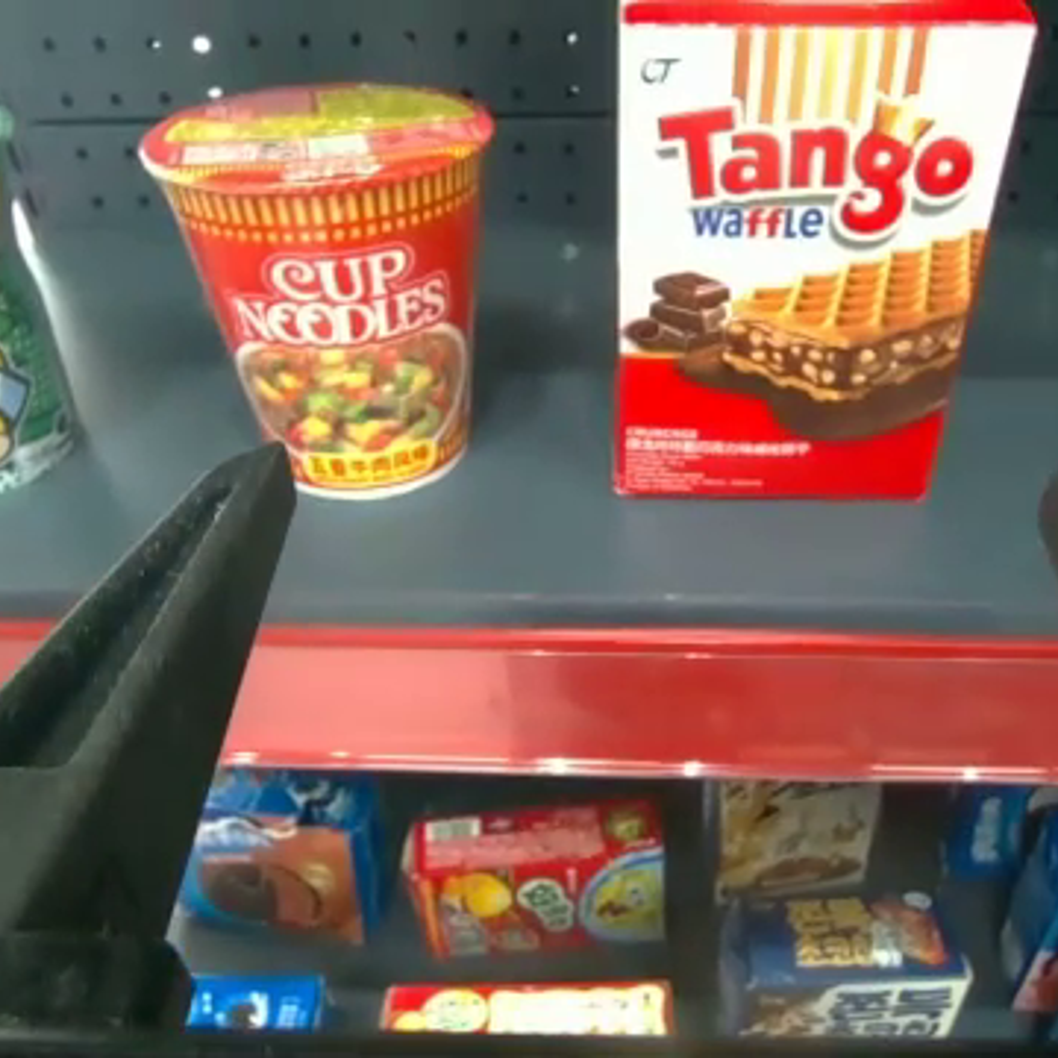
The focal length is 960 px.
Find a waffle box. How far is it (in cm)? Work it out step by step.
Pixel: (821, 248)
Endpoints: (619, 248), (984, 250)
Apparent span = sqrt((984 - 619)^2 + (250 - 248)^2) = 365 px
Physical span: about 9.5 cm
Distance from the camera = focal length * physical span / apparent span = 960 * 9.5 / 365 = 25.0 cm
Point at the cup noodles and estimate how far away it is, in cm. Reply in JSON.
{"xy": [318, 280], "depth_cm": 25.2}
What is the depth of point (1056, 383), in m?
0.36
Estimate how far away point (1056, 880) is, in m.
0.56
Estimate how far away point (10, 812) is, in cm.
7.3
